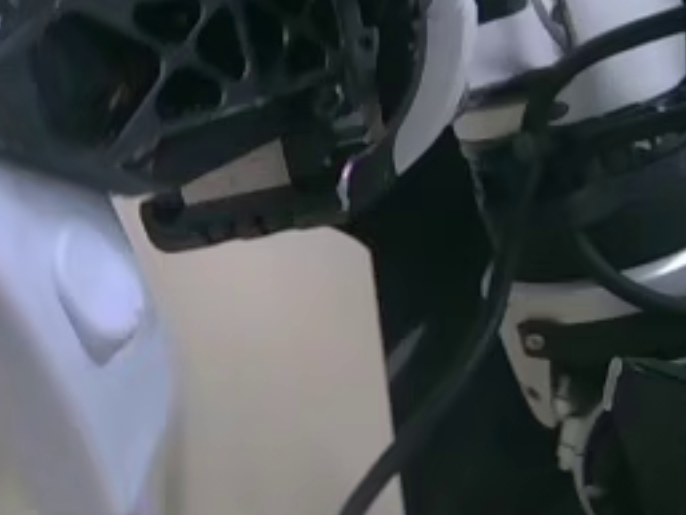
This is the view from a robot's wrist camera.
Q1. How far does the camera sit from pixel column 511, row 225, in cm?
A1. 29 cm

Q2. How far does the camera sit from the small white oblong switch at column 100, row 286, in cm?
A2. 11 cm

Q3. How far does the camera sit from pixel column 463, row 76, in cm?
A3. 19 cm

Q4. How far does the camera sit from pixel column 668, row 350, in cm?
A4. 30 cm

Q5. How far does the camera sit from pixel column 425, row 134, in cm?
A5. 18 cm

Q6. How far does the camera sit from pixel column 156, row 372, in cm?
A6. 13 cm

